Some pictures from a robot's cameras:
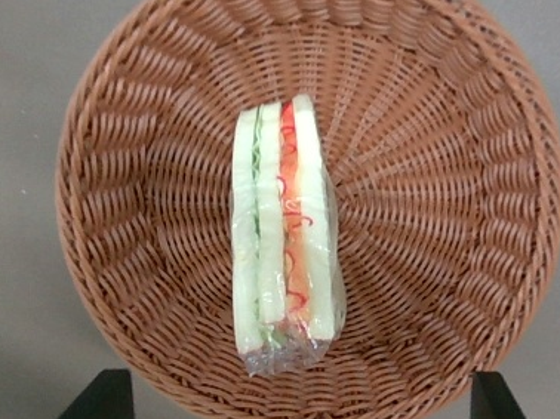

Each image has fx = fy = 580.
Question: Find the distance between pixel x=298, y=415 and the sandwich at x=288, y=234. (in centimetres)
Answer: Approximately 14.0 cm.

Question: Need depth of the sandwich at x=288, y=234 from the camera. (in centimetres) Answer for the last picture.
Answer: Approximately 28.7 cm.

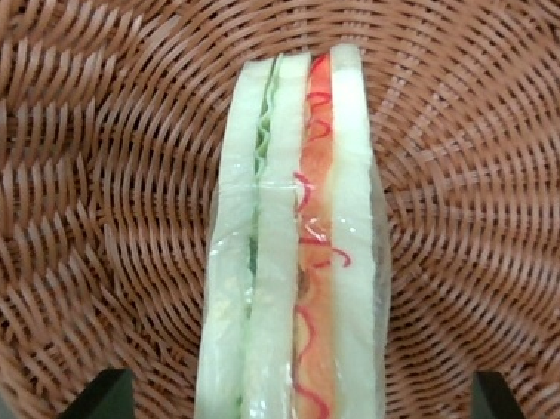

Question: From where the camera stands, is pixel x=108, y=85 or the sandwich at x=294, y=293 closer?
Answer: The sandwich at x=294, y=293.

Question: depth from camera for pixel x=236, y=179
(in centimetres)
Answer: Approximately 17.6 cm.

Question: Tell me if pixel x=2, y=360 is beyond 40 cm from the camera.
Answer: No.

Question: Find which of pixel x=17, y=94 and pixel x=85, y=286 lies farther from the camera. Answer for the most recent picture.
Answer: Pixel x=85, y=286.

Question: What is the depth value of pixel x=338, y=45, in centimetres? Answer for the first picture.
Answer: Approximately 35.1 cm.

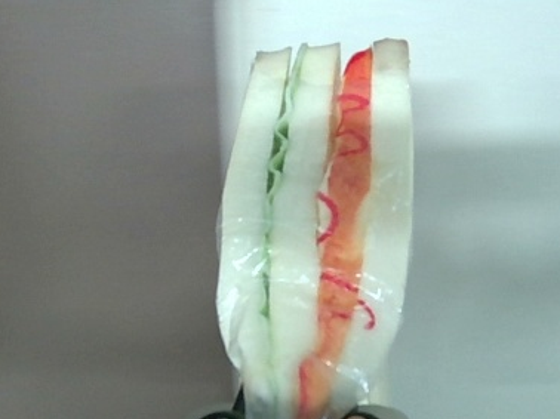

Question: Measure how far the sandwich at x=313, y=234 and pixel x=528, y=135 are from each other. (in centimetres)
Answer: Approximately 16.3 cm.

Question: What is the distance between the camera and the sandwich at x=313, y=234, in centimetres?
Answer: Approximately 13.4 cm.

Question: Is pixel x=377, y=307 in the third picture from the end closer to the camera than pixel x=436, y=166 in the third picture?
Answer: No.

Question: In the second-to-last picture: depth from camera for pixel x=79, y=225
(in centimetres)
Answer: Approximately 25.8 cm.

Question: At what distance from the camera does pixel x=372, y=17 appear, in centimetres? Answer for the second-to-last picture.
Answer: Approximately 22.5 cm.

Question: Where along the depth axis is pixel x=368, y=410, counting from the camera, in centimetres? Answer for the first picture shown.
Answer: Approximately 35.7 cm.

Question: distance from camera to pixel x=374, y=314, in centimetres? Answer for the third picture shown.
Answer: Approximately 12.7 cm.

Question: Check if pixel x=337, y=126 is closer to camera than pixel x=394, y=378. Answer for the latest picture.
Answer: Yes.

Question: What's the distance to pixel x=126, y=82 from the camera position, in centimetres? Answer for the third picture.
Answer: Approximately 27.6 cm.

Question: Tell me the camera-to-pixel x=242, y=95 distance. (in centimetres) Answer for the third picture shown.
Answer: Approximately 26.6 cm.

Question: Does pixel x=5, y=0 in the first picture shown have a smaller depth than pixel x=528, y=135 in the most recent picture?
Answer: No.

